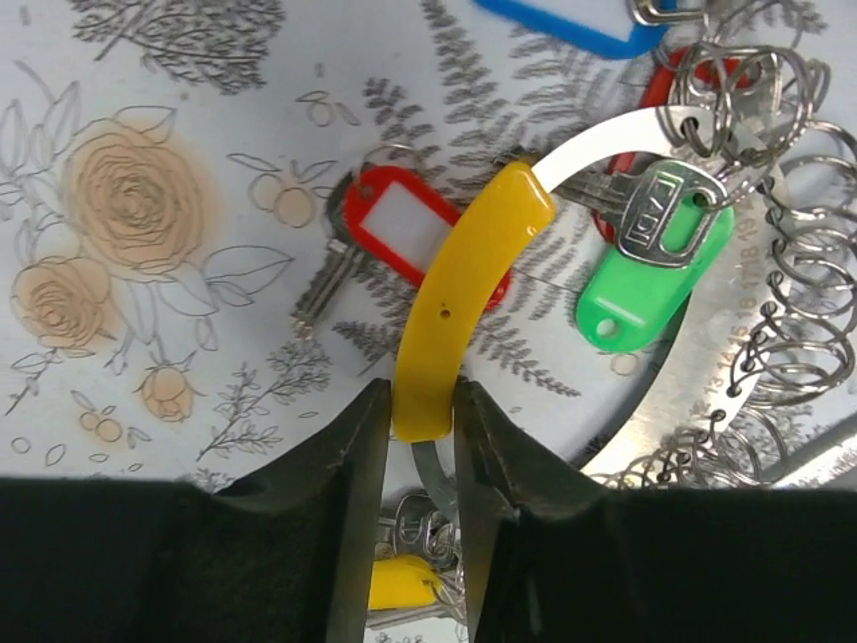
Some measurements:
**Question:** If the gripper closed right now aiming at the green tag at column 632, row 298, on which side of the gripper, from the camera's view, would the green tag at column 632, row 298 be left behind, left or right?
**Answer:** Right.

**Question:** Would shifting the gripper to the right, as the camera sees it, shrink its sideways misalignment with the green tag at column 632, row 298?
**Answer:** Yes.

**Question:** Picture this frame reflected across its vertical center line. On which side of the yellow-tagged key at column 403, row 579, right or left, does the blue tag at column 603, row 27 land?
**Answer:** Left.

